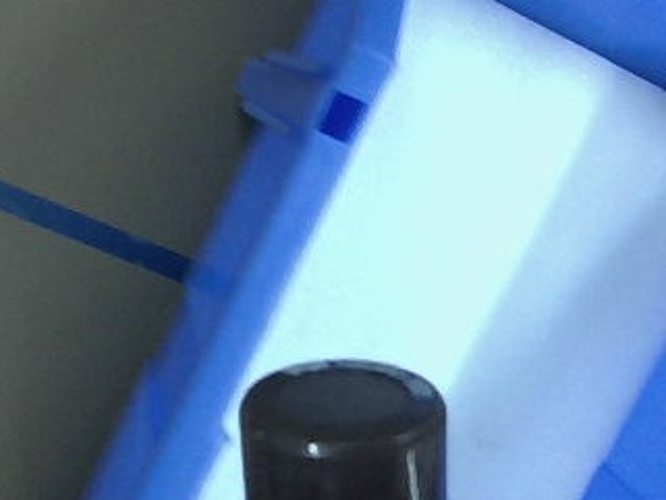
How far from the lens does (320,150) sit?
9.80 inches

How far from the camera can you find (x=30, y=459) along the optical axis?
368mm

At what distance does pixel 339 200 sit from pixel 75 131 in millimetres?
100

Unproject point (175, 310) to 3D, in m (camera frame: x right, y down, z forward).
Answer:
(-0.061, 0.023, 0.366)

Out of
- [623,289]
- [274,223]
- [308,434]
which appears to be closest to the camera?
[308,434]

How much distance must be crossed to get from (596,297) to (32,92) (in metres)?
0.23

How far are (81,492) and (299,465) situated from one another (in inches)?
10.34

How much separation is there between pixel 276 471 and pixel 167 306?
232mm

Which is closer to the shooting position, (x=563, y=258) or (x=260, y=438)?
(x=260, y=438)

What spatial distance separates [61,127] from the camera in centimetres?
34.1

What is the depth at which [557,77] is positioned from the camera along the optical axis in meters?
0.37

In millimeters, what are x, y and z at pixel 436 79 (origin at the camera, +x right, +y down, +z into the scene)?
(38, -63, 356)

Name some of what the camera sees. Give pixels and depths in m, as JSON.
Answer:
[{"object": "capacitor", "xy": [343, 467], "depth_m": 0.138}, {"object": "white liner", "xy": [496, 260], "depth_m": 0.383}, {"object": "bin", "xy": [312, 198], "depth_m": 0.253}]

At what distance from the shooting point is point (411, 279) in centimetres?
37.3

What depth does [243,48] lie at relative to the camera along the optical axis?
0.35 meters

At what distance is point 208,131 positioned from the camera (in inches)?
13.90

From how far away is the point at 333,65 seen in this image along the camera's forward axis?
0.25 meters

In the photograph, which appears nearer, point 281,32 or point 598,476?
point 281,32
